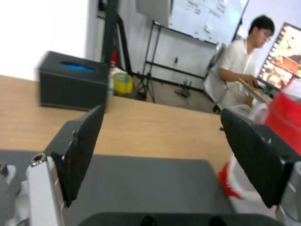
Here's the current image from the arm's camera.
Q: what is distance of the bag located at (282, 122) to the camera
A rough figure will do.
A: The image puts the bag located at (282, 122) at a depth of 25 centimeters.
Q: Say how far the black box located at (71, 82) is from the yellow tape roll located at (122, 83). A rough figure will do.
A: Measured in 3D, the distance from the black box located at (71, 82) to the yellow tape roll located at (122, 83) is 44 centimeters.
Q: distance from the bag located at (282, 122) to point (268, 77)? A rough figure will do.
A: In the real scene, the bag located at (282, 122) and point (268, 77) are separated by 131 centimeters, point to point.
